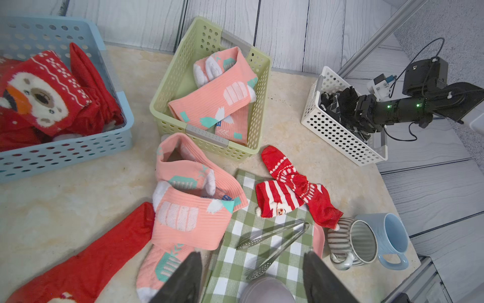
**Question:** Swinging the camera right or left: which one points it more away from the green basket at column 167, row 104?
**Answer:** right

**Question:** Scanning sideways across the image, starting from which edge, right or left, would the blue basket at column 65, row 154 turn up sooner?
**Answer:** left

